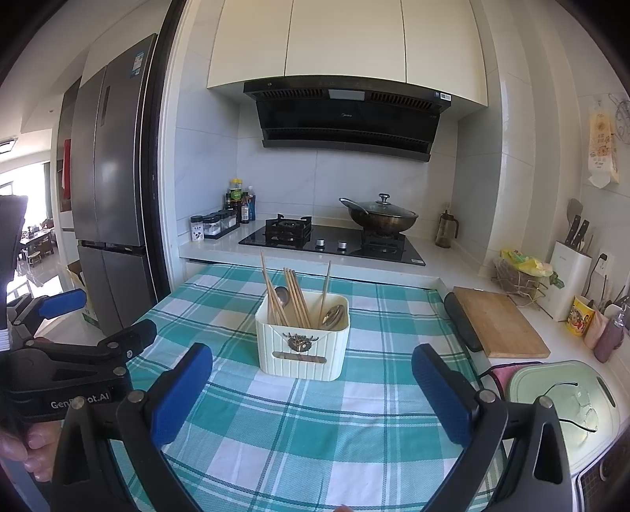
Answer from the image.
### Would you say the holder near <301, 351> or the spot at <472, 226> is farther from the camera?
spot at <472, 226>

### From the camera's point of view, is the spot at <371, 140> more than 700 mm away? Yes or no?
yes

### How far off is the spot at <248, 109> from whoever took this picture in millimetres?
1143

